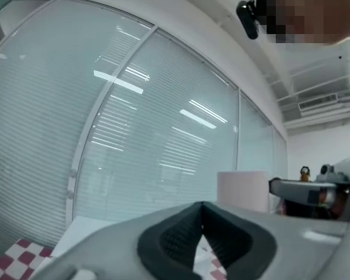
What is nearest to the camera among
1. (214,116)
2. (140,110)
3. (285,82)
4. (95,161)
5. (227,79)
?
(95,161)

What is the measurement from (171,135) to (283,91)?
3326 mm

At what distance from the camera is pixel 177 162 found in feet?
2.495

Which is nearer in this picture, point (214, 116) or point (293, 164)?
point (214, 116)

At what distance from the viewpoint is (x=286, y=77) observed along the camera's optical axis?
1602 millimetres

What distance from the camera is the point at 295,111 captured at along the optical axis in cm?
213.7

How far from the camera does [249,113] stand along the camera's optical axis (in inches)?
52.77

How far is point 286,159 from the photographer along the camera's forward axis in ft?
6.600

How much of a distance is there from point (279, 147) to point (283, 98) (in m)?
1.347

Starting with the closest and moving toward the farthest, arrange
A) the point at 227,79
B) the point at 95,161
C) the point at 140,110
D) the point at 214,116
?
the point at 95,161 → the point at 140,110 → the point at 214,116 → the point at 227,79

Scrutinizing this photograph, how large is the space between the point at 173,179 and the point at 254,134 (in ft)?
4.220

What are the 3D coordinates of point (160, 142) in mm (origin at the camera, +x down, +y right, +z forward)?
(12, -95, 739)

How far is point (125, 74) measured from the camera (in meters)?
0.701

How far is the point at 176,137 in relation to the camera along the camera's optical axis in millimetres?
797

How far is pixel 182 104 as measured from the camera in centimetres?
87.2

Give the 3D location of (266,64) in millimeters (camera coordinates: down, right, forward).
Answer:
(-1721, 1911, 1775)

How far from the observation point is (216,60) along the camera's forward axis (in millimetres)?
1163

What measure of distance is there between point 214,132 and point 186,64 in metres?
0.701

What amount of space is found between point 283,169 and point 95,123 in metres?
3.080

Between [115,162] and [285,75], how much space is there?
3.195m

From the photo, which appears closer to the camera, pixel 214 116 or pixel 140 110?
pixel 140 110

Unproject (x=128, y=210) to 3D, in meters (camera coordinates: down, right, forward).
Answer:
(0.387, -0.274, 0.572)

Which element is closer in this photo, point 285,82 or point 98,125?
point 98,125
